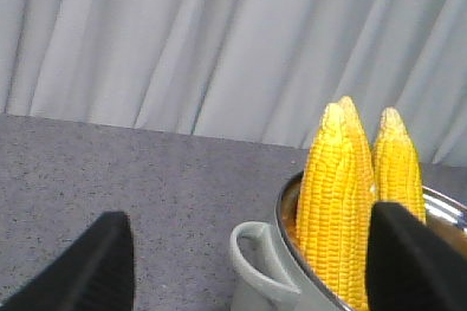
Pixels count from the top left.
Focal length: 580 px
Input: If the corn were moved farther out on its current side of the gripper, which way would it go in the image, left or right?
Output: Right
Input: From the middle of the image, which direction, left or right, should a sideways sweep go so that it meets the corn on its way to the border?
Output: Right
